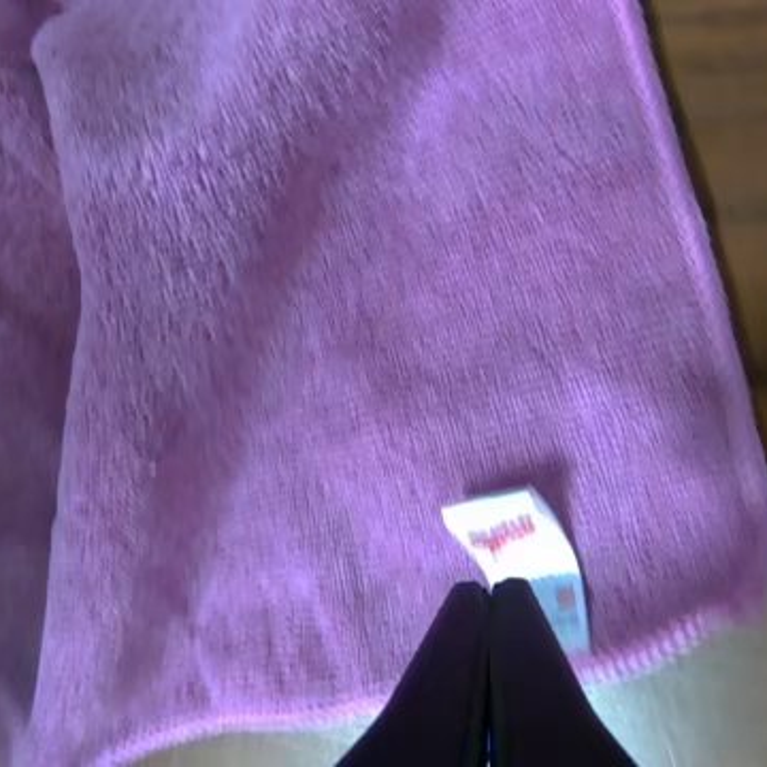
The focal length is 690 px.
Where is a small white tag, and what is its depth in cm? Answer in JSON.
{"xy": [506, 531], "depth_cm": 14.2}
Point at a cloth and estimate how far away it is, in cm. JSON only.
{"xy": [288, 290], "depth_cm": 15.1}
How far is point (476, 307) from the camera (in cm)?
14.3
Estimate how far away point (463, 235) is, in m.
0.143
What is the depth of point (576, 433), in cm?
13.7
